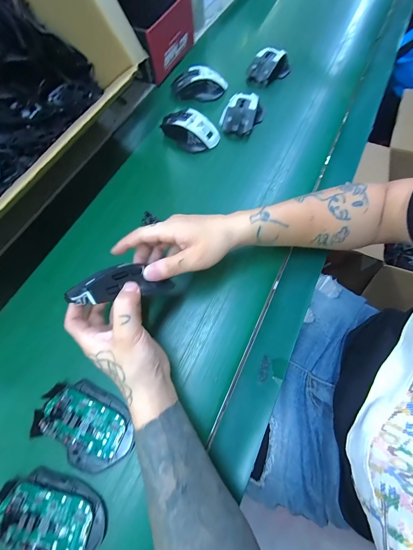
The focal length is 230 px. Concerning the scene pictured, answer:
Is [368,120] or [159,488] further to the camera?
[368,120]

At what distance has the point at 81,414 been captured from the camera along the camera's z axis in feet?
0.89

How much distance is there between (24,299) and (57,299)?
0.05 meters

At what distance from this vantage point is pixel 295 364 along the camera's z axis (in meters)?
0.42

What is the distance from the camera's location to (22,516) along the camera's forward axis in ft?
0.78

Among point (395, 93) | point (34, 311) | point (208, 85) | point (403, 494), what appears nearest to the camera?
point (403, 494)

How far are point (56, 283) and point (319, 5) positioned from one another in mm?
1173

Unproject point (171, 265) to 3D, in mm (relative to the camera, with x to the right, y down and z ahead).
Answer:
(-38, -10, 248)

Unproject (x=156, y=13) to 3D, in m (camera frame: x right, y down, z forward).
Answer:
(-0.119, -0.620, 0.547)

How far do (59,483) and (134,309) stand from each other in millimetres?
218

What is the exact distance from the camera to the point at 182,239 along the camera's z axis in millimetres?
258

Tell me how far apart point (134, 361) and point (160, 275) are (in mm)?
88

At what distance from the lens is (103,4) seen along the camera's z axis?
406 millimetres

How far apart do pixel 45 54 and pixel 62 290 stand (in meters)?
0.37

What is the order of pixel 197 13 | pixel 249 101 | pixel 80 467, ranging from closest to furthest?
pixel 80 467, pixel 249 101, pixel 197 13

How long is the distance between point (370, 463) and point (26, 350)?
1.468 ft

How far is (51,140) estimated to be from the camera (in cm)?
36.5

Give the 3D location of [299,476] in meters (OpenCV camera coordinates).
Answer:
(0.144, 0.312, 0.357)

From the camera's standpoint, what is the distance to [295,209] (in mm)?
291

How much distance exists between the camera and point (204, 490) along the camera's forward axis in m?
0.20

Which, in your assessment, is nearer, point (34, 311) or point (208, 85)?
point (34, 311)

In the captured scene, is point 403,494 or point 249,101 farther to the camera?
point 249,101

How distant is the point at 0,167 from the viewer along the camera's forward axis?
1.086ft
